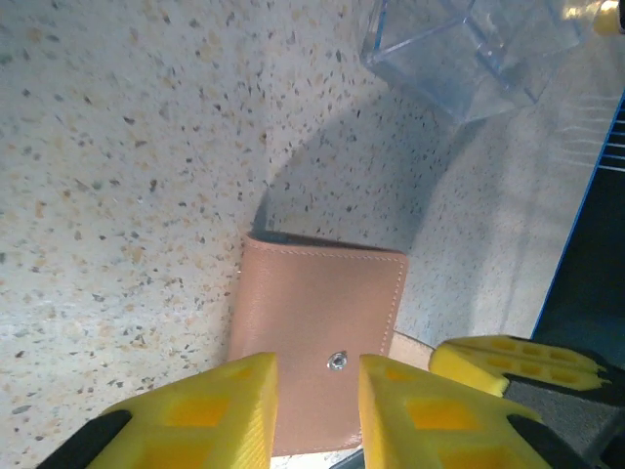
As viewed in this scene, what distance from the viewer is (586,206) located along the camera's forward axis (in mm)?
610

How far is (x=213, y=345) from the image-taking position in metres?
0.166

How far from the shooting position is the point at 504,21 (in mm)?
255

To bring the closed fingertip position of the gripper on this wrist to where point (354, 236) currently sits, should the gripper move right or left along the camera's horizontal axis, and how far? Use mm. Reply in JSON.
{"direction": "right", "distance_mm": 22}

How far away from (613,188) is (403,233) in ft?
1.785

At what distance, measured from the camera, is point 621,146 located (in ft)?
1.887

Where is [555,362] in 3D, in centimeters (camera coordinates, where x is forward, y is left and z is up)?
(16.3, -10.5, -5.6)

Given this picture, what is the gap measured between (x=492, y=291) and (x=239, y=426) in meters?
0.409

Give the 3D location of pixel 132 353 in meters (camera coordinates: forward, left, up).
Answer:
(0.141, 0.067, -0.044)

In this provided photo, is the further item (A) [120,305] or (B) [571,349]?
(B) [571,349]

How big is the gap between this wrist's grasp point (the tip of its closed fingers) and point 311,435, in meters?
0.116

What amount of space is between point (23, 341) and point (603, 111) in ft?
2.133

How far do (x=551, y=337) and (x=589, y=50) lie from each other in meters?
0.461

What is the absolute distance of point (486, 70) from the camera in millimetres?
258

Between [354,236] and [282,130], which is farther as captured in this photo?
[354,236]

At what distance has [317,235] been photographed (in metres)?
0.191

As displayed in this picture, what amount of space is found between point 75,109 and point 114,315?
68mm

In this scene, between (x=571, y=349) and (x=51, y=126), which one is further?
(x=571, y=349)

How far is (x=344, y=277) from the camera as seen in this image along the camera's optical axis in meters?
0.170

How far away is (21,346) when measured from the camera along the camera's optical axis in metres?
0.115

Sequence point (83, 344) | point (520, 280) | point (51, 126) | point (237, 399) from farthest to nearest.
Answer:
point (520, 280) → point (83, 344) → point (51, 126) → point (237, 399)

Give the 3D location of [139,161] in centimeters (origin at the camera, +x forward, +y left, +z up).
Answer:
(12.2, 5.6, 2.3)

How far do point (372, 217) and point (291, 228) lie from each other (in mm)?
61

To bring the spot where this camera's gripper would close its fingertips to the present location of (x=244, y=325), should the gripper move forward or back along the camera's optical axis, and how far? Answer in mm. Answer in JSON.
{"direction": "forward", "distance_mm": 66}

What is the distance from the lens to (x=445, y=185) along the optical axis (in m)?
0.267

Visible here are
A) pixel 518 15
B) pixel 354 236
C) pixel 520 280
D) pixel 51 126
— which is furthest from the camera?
pixel 520 280

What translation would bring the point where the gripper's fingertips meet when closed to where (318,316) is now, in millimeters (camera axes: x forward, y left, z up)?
(77, -2, -2)
